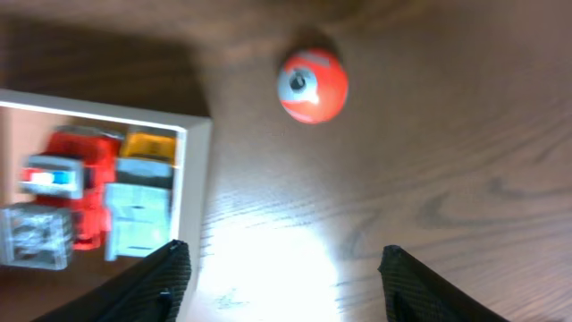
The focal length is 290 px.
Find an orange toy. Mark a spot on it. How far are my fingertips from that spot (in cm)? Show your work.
Where the fingertips would meet: at (282, 266), depth: about 9.5 cm
Orange toy: at (313, 79), depth: about 21.7 cm
Ahead = object depth - fingertip depth = 21.7 - 9.5 = 12.2 cm
Right of the fingertips: about 2.3 cm
Down from the fingertips: about -9.5 cm
Distance = sqrt(ahead^2 + right^2 + down^2) = sqrt(12.2^2 + 2.3^2 + (-9.5)^2) = 15.6 cm
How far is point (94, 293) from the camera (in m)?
0.065
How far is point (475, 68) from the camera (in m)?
0.280
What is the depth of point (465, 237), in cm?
31.3
